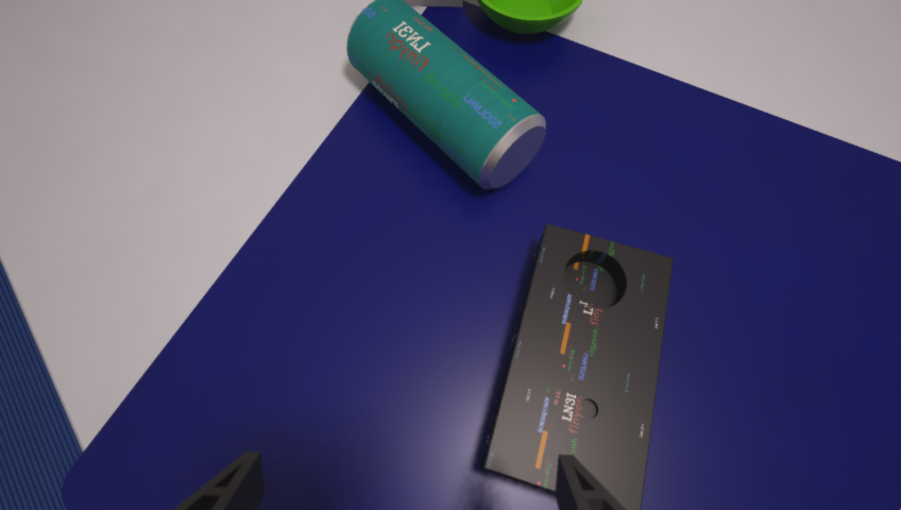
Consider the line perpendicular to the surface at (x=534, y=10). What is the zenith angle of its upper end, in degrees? ~0°
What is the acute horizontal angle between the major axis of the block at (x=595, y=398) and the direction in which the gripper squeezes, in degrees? ~73°
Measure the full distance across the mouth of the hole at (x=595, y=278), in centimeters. ~3 cm
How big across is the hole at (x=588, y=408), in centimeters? ~1 cm
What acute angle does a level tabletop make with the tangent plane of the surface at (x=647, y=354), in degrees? ~0°
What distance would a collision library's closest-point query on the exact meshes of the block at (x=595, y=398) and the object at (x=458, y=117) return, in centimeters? ~4 cm
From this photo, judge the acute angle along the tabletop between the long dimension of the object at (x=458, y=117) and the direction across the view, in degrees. ~48°
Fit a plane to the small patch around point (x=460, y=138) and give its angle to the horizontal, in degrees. ~61°
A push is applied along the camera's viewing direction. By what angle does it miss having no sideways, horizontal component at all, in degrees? ~24°
